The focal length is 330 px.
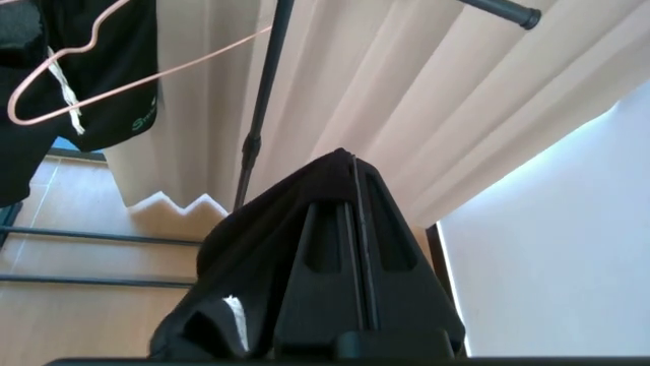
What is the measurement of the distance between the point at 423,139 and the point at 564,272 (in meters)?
0.594

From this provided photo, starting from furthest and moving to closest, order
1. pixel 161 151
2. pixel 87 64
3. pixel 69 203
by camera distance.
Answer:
1. pixel 69 203
2. pixel 161 151
3. pixel 87 64

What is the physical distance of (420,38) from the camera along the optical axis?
0.728 meters

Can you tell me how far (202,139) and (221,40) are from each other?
403mm

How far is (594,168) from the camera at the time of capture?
3.083 feet

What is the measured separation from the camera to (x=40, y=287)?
105.4 centimetres

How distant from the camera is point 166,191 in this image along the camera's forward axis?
50.52 inches

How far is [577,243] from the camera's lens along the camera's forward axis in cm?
96.4

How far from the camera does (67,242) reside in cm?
114.6

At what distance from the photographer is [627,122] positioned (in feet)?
2.860

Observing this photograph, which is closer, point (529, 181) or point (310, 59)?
point (310, 59)

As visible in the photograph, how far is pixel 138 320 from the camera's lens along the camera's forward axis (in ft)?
3.583

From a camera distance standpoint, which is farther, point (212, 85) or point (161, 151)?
point (161, 151)

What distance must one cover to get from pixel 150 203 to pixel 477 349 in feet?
4.642

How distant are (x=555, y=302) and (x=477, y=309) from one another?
324mm

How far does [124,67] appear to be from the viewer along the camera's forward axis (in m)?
0.591

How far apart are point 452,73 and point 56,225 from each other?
138.7 cm

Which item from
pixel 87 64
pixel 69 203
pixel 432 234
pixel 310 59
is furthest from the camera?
pixel 432 234

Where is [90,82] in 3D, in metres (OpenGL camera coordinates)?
(-0.396, 0.167, -0.556)

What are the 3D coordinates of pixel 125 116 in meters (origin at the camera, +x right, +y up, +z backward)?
(-0.425, 0.139, -0.703)

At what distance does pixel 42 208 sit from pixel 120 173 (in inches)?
15.28

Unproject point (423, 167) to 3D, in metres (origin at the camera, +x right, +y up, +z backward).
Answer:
(0.364, 0.050, -1.186)

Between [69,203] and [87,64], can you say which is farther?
[69,203]
